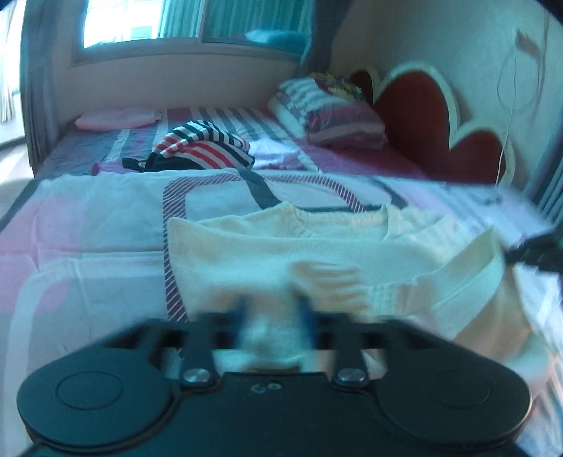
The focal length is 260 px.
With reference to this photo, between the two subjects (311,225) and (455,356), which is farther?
(311,225)

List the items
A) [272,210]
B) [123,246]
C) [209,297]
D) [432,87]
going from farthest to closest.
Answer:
[432,87] > [272,210] > [123,246] > [209,297]

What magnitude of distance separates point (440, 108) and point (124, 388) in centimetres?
159.0

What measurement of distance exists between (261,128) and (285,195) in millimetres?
1152

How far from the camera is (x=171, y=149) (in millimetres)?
698

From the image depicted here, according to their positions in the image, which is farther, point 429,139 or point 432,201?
point 429,139

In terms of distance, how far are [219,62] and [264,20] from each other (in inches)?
30.86

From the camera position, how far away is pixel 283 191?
13.28 inches

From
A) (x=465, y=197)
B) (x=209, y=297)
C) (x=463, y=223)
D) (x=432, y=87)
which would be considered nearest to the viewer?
(x=209, y=297)

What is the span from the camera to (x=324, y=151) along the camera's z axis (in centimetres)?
123.1

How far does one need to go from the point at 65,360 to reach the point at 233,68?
6.008 ft

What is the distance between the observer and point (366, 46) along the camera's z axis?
5.011 ft

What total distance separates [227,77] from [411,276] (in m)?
1.716

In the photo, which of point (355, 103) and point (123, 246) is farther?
point (355, 103)

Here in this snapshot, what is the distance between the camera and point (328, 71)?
5.023 feet

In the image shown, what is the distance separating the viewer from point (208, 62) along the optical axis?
1371 mm

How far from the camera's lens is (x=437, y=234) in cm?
33.1

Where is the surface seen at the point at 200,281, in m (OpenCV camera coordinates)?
(-0.057, 0.032, 0.192)

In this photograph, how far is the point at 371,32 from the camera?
4.761 ft

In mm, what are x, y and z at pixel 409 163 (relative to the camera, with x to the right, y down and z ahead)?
(786, -449, 1367)

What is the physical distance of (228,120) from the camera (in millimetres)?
1377

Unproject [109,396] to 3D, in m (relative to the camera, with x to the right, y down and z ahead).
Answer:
(-0.040, 0.038, 0.045)

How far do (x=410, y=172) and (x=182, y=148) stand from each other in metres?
1.138
